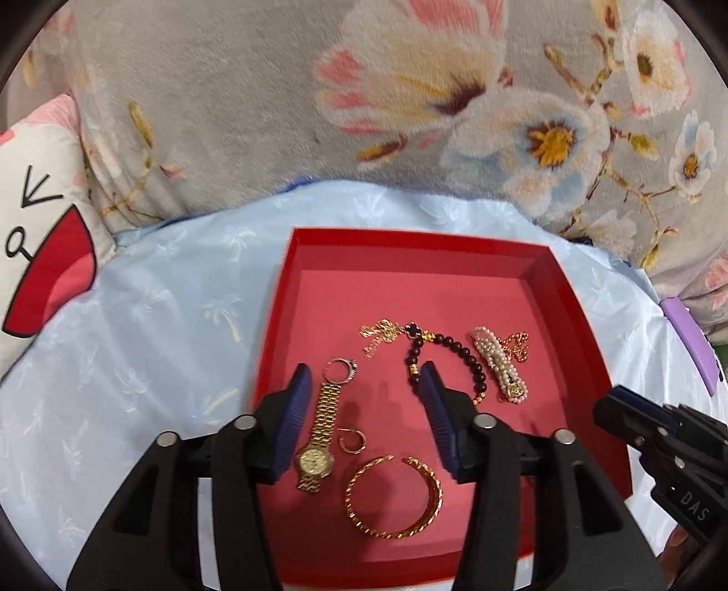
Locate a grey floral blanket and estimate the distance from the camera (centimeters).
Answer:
(273,90), 21.0 centimeters

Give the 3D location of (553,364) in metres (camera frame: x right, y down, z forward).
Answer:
(0.168, 0.062, 0.202)

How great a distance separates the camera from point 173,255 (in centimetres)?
25.9

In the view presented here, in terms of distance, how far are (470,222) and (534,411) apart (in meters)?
0.208

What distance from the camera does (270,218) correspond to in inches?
11.49

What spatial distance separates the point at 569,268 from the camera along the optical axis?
10.90 inches

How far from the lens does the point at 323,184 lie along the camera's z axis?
0.990 ft

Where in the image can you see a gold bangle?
(393, 497)

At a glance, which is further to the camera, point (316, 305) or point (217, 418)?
point (316, 305)

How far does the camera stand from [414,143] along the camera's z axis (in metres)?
0.261

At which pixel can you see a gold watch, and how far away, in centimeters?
(319, 436), 15.9 centimeters

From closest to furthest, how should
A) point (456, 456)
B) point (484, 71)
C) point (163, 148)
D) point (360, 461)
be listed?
point (456, 456)
point (360, 461)
point (484, 71)
point (163, 148)

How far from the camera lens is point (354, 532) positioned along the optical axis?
12.2 centimetres

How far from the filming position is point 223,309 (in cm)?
22.9

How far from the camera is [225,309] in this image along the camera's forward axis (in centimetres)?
22.9

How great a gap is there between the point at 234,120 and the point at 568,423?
0.426 metres

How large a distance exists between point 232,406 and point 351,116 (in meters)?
0.279

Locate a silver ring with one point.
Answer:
[340,370]

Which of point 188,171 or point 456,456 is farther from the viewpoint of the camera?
point 188,171

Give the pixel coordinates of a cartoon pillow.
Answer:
(41, 236)

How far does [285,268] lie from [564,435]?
191mm

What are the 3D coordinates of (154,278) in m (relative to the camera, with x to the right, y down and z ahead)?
(-0.222, -0.017, 0.236)

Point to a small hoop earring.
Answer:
[351,439]
